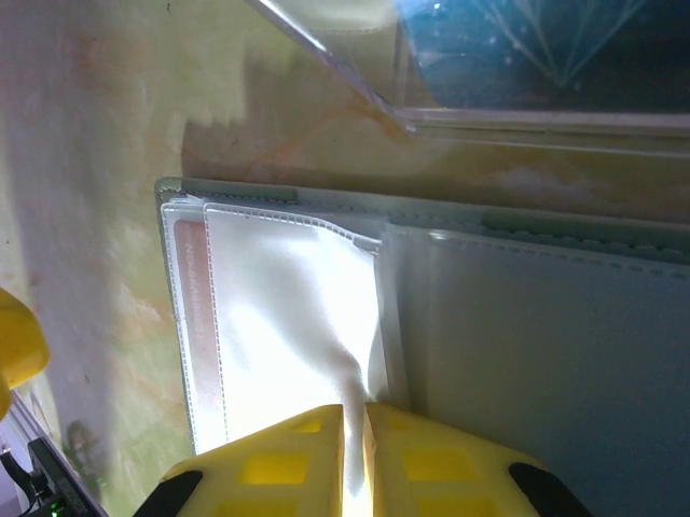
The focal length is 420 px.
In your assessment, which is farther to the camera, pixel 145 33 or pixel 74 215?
pixel 74 215

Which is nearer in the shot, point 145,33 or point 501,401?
point 501,401

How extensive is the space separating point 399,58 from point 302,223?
3.6 cm

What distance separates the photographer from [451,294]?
0.230 ft

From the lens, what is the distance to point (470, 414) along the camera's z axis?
7.4 cm

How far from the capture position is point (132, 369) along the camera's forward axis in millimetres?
194

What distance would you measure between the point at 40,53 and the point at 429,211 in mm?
196

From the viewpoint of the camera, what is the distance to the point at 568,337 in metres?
0.060

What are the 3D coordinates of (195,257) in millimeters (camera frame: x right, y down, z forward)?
(-42, 0, 115)

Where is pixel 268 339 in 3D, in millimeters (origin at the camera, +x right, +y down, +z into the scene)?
(-19, 20, 103)

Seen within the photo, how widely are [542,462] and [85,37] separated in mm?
187

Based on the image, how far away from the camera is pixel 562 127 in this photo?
0.060 metres

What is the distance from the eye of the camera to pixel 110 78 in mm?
144

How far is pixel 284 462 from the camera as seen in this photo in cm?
7.1

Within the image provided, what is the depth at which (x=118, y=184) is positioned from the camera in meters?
0.159

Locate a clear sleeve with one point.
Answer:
(281,322)

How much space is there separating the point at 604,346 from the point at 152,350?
0.166 meters

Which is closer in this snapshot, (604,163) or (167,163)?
(604,163)
